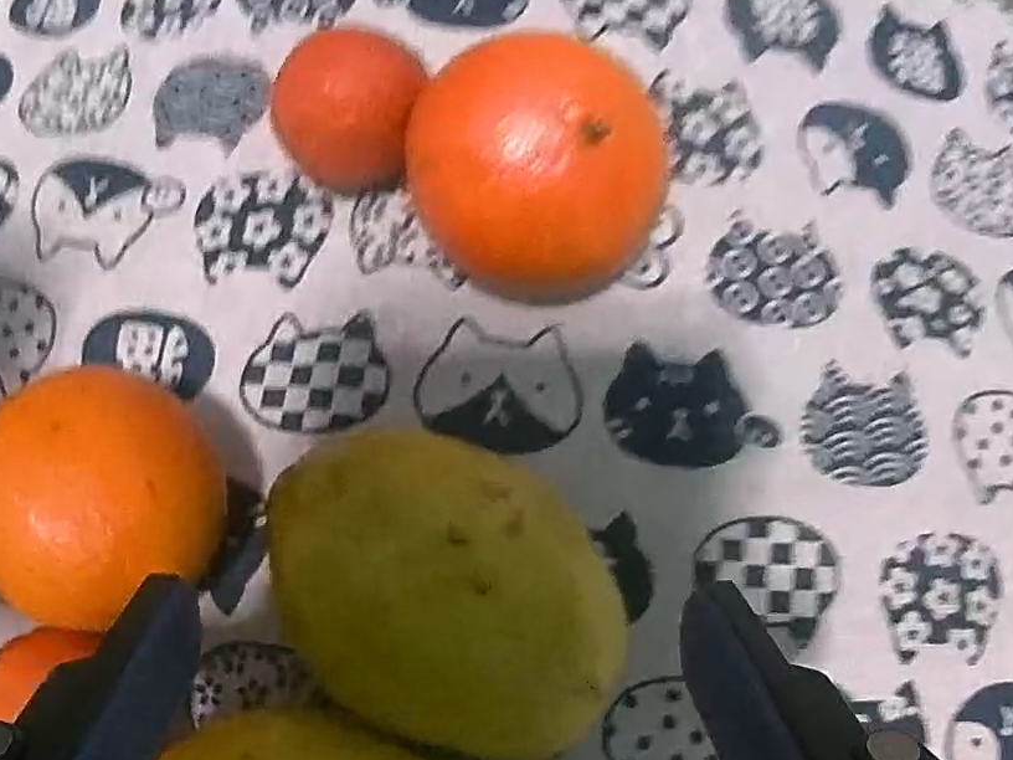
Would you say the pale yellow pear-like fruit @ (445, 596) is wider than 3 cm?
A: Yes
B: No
A
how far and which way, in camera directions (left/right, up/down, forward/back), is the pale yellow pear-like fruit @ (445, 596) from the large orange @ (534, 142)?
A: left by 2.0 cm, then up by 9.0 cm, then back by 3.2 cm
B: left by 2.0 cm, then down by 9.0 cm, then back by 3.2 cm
B
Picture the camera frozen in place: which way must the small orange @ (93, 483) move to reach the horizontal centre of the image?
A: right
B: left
A
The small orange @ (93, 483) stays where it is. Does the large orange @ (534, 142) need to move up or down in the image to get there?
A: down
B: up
A
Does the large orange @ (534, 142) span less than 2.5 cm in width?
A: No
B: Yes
A
